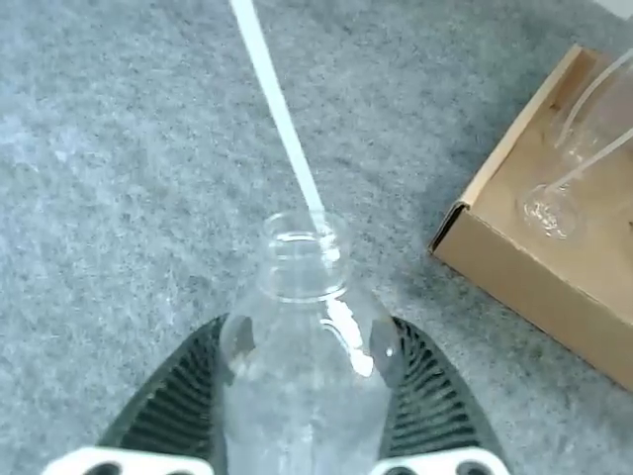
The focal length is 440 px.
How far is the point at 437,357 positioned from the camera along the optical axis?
0.103 meters

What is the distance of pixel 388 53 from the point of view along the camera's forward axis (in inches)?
11.40

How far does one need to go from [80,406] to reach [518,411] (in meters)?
0.170

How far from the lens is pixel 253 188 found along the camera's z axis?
0.728 ft

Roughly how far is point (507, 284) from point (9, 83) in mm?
270

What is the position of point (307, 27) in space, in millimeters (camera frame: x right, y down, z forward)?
(-13, -137, 292)

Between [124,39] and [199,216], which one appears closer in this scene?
[199,216]

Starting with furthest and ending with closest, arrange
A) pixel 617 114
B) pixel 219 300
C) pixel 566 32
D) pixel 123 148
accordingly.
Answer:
pixel 566 32 → pixel 617 114 → pixel 123 148 → pixel 219 300

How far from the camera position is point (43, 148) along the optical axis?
8.54 inches

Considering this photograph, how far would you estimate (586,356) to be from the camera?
19.4cm

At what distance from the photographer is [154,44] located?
266 mm

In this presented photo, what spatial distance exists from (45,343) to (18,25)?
201 millimetres

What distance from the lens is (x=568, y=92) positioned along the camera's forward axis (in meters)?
0.265

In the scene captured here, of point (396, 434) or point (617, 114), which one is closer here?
point (396, 434)

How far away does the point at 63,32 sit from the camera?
0.856 feet

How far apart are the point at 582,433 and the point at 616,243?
10.5 cm

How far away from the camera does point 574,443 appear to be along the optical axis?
17.9 centimetres

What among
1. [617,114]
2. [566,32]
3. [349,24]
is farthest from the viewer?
[566,32]

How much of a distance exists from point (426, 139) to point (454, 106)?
36 millimetres

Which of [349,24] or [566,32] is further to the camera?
[566,32]

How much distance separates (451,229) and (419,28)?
18.3cm

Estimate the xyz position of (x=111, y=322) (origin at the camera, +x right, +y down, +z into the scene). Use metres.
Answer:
(-0.087, 0.034, 0.179)

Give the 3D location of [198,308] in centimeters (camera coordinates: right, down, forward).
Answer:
(-5.4, 2.9, 18.7)
